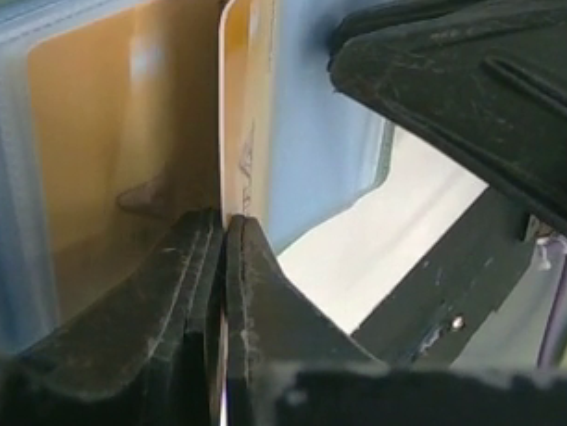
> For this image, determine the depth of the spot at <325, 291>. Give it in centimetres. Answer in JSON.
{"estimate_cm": 26.8}
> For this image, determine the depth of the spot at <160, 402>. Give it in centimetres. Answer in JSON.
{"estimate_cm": 6.2}
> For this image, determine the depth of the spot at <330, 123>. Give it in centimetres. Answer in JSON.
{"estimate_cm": 21.3}
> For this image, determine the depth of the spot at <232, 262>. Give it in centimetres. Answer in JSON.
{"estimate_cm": 11.1}
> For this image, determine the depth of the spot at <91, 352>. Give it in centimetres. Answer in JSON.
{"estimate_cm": 7.7}
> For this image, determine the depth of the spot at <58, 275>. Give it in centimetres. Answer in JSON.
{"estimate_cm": 14.3}
